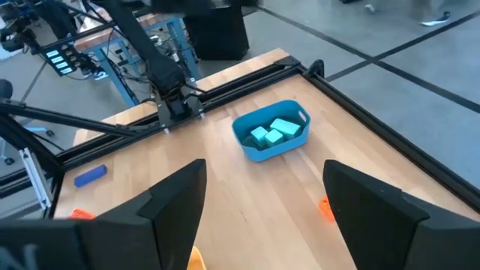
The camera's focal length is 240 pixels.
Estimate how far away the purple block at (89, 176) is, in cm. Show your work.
Actual size ≈ 8.6 cm
Endpoints: (74, 184), (106, 168)
Apparent size = √((106 − 74)² + (184 − 168)²) = 36 px
Depth = focal length × actual size / apparent size = 240 × 8.6 / 36 = 57.3 cm
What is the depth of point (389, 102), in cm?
166.4
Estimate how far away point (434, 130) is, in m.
1.42
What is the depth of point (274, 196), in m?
0.45
